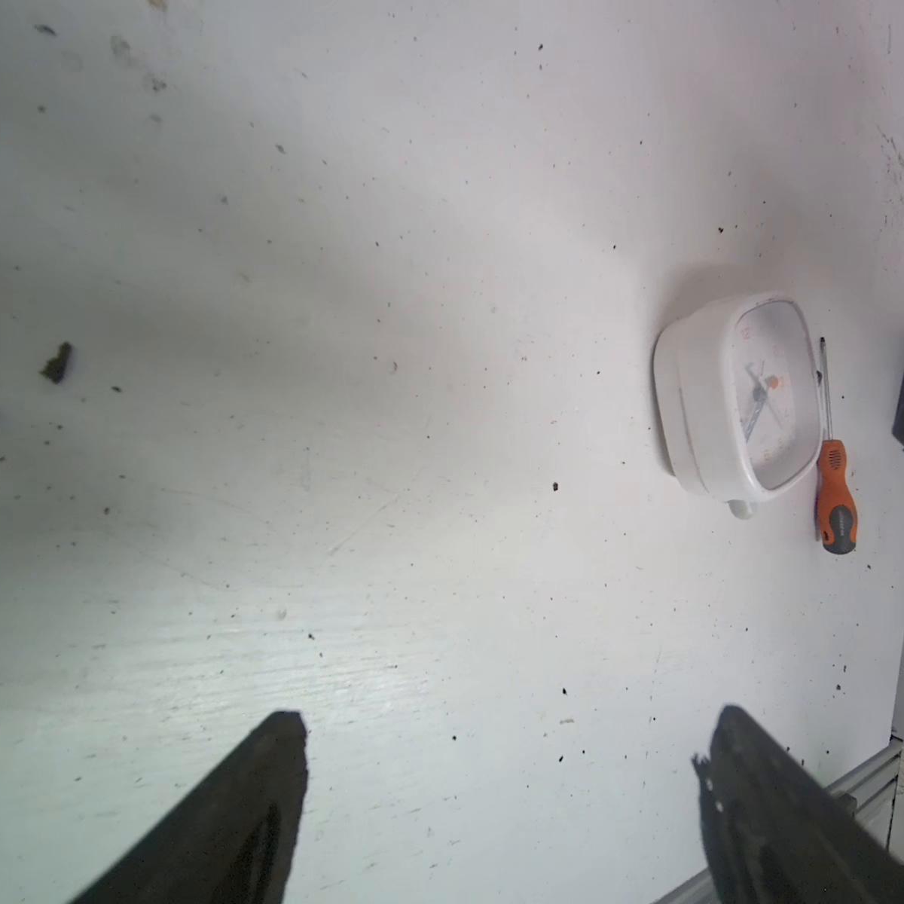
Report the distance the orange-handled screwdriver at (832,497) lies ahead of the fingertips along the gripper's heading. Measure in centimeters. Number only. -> 27
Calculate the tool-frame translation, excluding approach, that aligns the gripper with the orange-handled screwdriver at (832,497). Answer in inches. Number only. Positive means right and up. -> [+10, -5]
